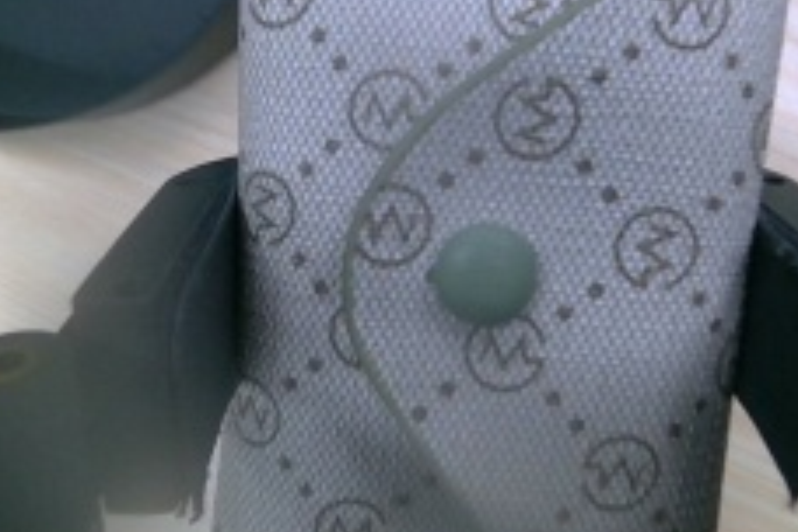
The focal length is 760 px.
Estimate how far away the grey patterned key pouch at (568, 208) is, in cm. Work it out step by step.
Physical span: about 5.5 cm
Edges: (239, 192), (753, 217)
Span in the image = sqrt((753 - 239)^2 + (217 - 192)^2) = 515 px
Depth = focal length * physical span / span in the image = 760 * 5.5 / 515 = 8.1 cm
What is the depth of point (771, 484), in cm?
17.7
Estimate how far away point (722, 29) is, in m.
0.07
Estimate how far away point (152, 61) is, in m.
0.18
